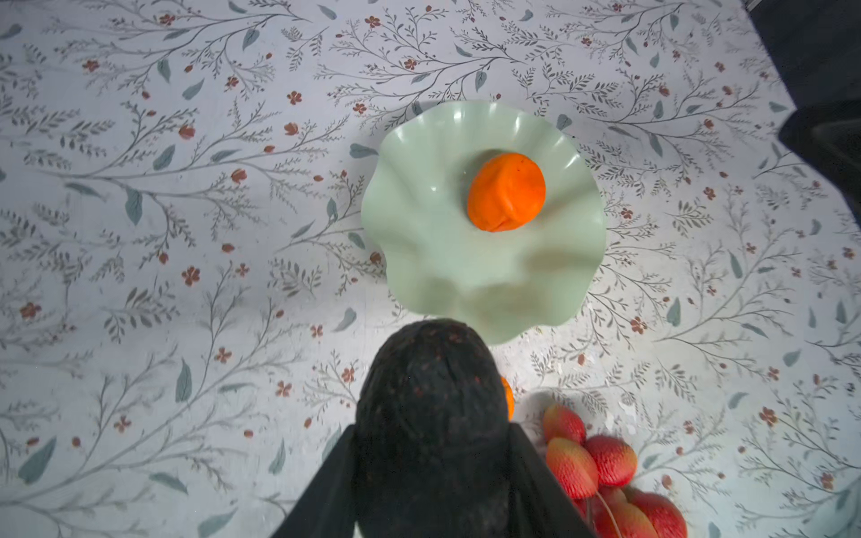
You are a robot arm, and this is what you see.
Along the camera's depth axis, is the orange at <506, 192> closer or farther than the avocado? Answer: farther
If someone slid the avocado over to the bowl at <419, 242>, would it travel up or down in the frame? Answer: up
Would a 2 in gap between the fingers be wide enough for the orange at <506, 192>? Reply YES or NO. Answer: NO.
The spot occupied by the orange at <506, 192> is where the bowl at <419, 242> needs to end up; what move in the camera's left/right, up/down and forward/back directions gets it there? (Unit: inches) Answer: right by 3.2, up by 1.6, back by 1.4
